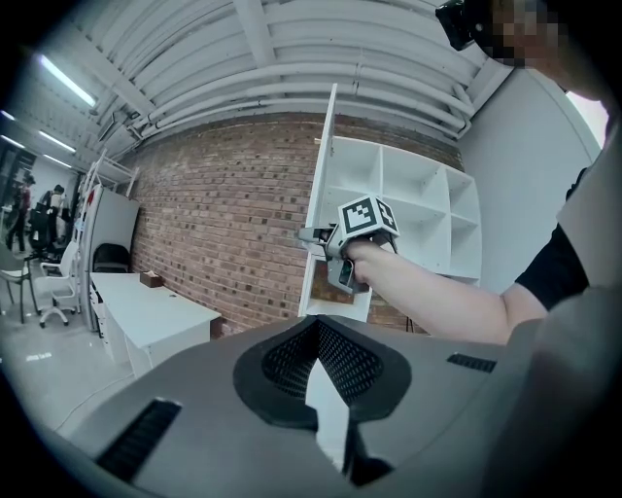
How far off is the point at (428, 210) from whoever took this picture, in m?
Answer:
0.651 metres
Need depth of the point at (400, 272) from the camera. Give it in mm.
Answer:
192 millimetres
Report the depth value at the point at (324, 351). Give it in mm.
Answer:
94 millimetres
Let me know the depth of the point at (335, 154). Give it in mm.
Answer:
807 millimetres
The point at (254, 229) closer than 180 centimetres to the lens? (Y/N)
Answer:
Y
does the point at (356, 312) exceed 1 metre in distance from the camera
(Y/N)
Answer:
N
